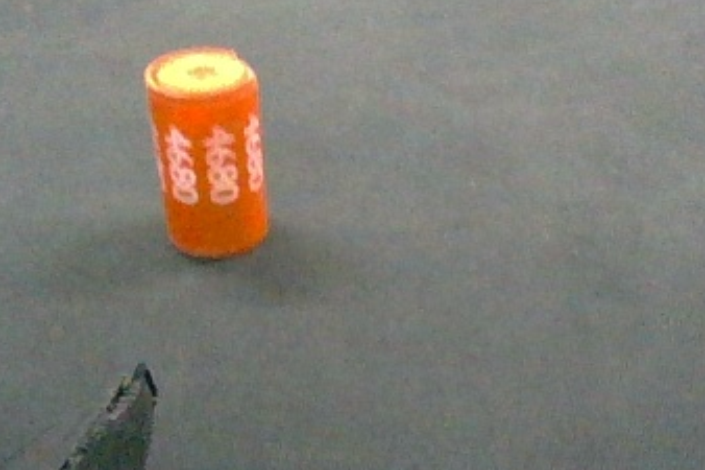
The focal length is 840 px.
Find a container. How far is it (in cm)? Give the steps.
Location: (203, 97)
Endpoints: (197, 50), (224, 255)
Apparent size = √((224 − 197)² + (255 − 50)²) = 207 px
True size ≈ 8.9 cm
Distance = focal length × true size ÷ apparent size = 840 × 8.9 ÷ 207 = 36.1 cm
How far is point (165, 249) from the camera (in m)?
0.38
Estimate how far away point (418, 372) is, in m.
0.31
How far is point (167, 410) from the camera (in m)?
0.29
